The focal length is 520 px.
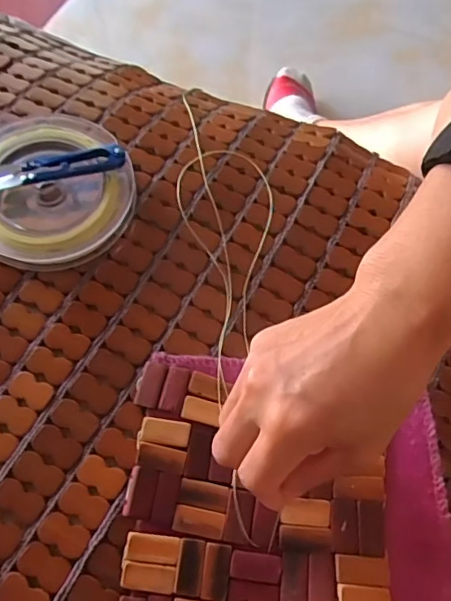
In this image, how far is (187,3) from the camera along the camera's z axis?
995mm

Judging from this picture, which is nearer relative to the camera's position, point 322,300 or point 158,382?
point 158,382

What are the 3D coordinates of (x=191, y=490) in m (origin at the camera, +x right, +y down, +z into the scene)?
(-0.019, 0.107, 0.285)

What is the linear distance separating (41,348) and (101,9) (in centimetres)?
83.3

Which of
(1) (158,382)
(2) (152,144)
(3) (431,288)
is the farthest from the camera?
(2) (152,144)

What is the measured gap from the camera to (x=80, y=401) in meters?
0.308

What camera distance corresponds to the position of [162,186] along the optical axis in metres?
0.374

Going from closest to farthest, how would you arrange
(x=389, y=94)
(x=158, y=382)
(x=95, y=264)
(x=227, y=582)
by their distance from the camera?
(x=227, y=582), (x=158, y=382), (x=95, y=264), (x=389, y=94)

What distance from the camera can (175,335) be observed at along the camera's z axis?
1.082 feet

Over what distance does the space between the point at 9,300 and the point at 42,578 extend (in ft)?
0.550

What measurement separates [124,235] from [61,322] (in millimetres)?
75

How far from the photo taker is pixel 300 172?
1.284 feet

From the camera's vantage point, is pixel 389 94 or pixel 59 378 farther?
pixel 389 94

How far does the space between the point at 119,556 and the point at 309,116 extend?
26.21 inches

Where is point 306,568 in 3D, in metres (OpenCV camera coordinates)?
(0.044, 0.144, 0.271)

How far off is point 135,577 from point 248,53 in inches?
35.03

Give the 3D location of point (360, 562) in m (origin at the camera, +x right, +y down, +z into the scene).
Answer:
(0.072, 0.140, 0.270)

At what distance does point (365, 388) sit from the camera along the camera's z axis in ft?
0.733

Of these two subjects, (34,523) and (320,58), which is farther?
(320,58)

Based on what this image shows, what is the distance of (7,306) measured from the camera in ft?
1.085

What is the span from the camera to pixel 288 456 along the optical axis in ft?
0.745

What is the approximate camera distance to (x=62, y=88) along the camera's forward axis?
1.372ft

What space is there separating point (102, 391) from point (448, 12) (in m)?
0.993
